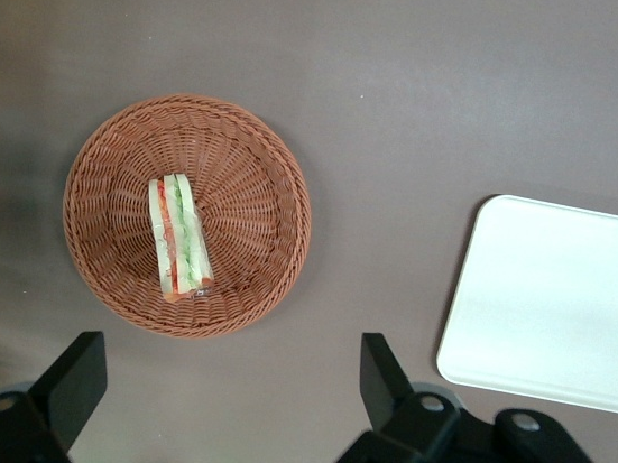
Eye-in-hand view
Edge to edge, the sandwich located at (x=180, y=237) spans 2.0 in.
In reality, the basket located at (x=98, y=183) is 11.4 in wide.
